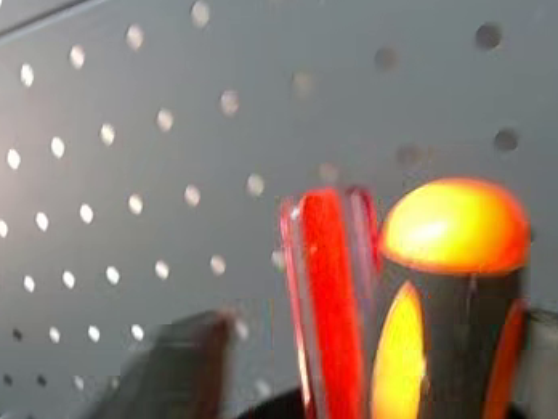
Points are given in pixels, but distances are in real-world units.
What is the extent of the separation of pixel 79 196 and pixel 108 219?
0.045 feet

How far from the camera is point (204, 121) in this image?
0.19 metres

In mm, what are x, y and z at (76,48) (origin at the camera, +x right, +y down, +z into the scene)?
(-63, -50, 207)

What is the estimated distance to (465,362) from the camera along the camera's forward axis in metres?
0.09

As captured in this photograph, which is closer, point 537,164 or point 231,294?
point 537,164

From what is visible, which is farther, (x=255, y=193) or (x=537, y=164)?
(x=255, y=193)

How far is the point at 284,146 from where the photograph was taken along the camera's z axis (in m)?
0.18

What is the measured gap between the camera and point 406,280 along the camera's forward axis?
9.2 centimetres

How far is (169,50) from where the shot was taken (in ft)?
0.63

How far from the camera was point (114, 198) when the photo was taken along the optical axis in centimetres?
22.0

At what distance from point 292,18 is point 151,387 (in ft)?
0.38

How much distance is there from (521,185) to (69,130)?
0.15 meters

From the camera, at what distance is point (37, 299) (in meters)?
0.26

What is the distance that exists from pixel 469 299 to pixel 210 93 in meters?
0.12

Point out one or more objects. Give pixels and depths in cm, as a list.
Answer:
- upright screwdriver (449, 305): 8.8 cm

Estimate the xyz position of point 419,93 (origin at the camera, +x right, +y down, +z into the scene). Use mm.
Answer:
(35, -28, 157)

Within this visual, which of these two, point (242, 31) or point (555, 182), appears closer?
point (555, 182)

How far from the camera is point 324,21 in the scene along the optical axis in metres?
0.16
